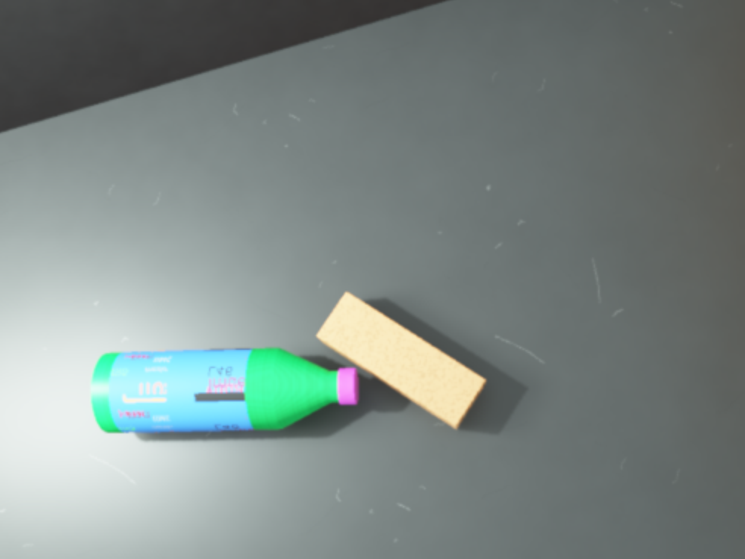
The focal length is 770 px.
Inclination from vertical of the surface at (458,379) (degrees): 90°
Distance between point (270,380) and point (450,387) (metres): 0.145 m
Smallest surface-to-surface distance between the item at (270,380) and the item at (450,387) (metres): 0.005 m
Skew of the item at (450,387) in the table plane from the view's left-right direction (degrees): 34°
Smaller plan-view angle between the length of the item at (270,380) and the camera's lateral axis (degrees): 0°
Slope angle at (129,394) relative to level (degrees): 10°
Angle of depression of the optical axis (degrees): 74°
